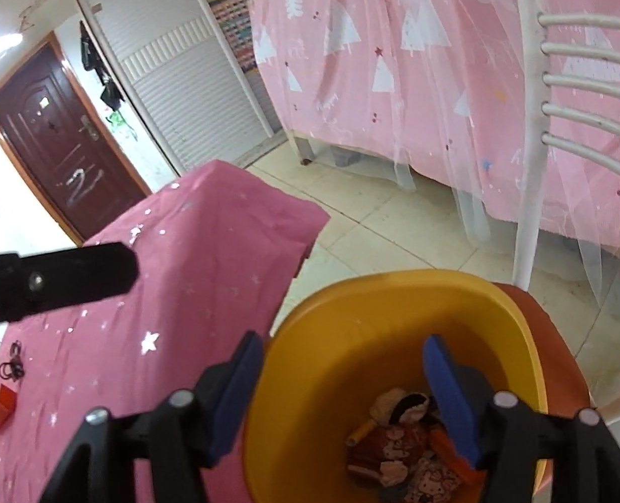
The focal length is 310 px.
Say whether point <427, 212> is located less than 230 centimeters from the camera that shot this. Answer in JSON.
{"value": true}

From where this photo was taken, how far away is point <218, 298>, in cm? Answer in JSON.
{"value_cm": 20.0}

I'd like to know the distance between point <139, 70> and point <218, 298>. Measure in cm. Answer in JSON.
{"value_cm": 214.0}

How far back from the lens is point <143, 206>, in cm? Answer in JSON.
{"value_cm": 30.6}

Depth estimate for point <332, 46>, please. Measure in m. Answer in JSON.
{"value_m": 1.041}

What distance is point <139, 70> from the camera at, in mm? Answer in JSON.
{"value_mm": 1561}

